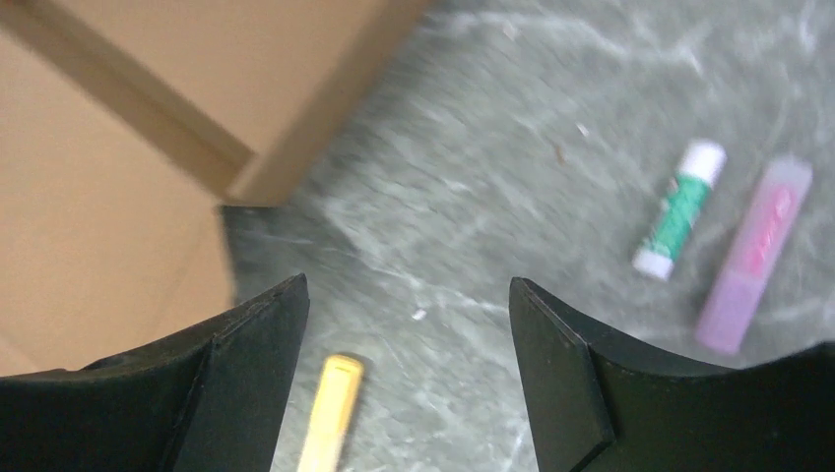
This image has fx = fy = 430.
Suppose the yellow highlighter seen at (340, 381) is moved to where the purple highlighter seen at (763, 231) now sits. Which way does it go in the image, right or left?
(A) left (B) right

B

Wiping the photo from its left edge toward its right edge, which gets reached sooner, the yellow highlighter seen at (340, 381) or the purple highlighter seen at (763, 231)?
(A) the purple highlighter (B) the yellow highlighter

B

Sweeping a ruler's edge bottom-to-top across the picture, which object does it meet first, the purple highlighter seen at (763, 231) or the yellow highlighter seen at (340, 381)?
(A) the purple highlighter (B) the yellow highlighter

B

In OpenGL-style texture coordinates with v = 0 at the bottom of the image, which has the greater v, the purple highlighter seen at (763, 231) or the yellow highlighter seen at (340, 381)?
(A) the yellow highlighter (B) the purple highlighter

B

